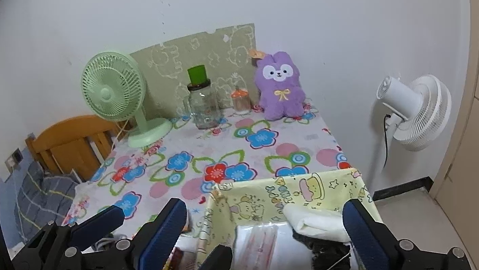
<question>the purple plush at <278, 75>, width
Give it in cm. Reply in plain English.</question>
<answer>The purple plush at <278, 75> has a width of 11.9 cm.</answer>
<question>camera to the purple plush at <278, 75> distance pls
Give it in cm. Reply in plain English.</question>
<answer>The depth of the purple plush at <278, 75> is 58.5 cm.</answer>
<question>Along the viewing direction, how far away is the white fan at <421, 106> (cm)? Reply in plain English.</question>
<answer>The z-distance from the camera to the white fan at <421, 106> is 54.1 cm.</answer>
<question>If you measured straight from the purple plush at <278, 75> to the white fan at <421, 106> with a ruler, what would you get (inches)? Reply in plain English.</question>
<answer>The distance separating the purple plush at <278, 75> and the white fan at <421, 106> is roughly 19.2 in.</answer>
